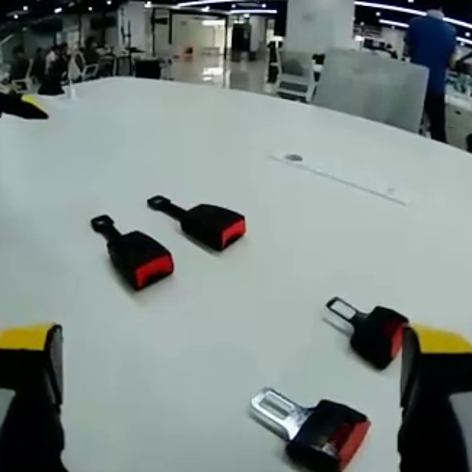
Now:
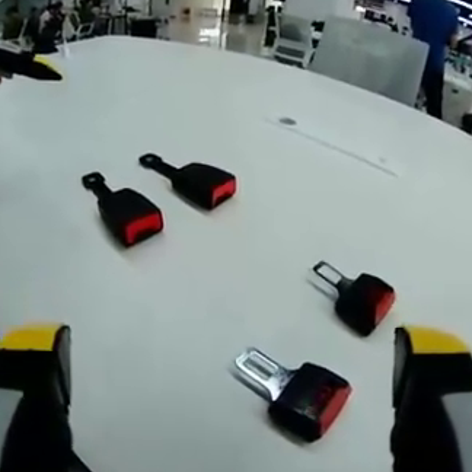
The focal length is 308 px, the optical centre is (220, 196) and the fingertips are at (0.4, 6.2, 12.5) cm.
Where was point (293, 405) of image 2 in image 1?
[311, 442]
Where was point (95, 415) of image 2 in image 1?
[108, 457]
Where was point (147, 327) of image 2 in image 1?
[160, 370]
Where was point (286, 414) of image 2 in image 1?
[304, 452]
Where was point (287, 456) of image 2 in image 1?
out of view
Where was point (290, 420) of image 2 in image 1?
[308, 457]
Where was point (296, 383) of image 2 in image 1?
[313, 421]
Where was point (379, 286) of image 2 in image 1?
[394, 318]
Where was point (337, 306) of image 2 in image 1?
[352, 341]
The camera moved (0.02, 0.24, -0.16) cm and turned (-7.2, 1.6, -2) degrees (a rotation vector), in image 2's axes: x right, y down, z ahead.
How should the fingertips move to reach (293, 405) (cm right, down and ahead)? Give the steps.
Match in image 1: (311, 442)
Lens distortion: too large to triangulate
Depth ≈ 16.4 cm
Right of the camera ≈ 4.8 cm
Down from the camera ≈ 13.7 cm
Offset = (right, down, depth) − fingertips = (4.8, 13.7, 16.4) − (0.4, 6.2, 12.5) = (4.4, 7.5, 3.9) cm
Between the fingers? no
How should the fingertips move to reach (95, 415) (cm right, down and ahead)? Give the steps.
Match in image 1: (108, 457)
Lens distortion: too large to triangulate
Depth ≈ 16.3 cm
Right of the camera ≈ -8.8 cm
Down from the camera ≈ 15.5 cm
Offset = (right, down, depth) − fingertips = (-8.8, 15.5, 16.3) − (0.4, 6.2, 12.5) = (-9.2, 9.3, 3.8) cm
Between the fingers? no
